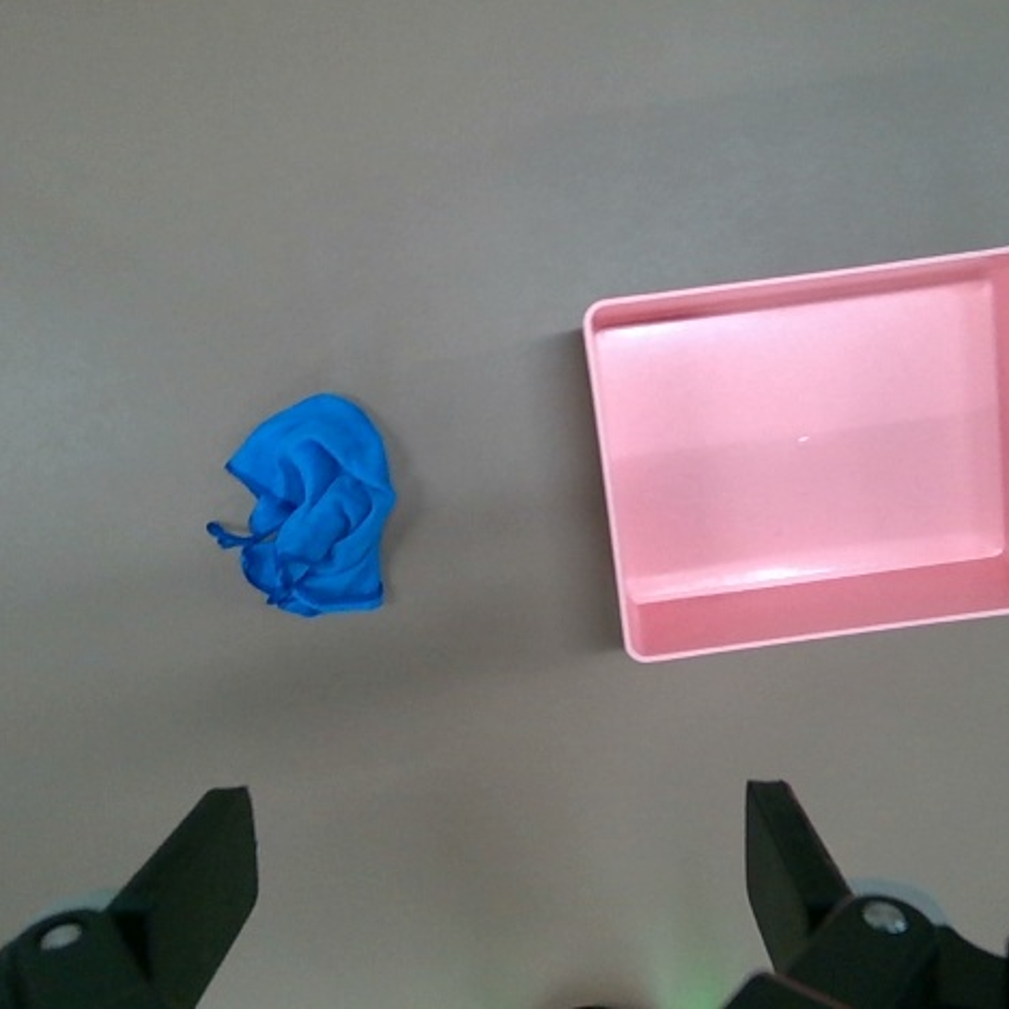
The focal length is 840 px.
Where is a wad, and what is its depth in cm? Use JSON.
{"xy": [313, 506], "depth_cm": 61.5}
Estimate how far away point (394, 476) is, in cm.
64.3
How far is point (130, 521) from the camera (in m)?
0.648
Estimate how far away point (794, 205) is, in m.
0.607
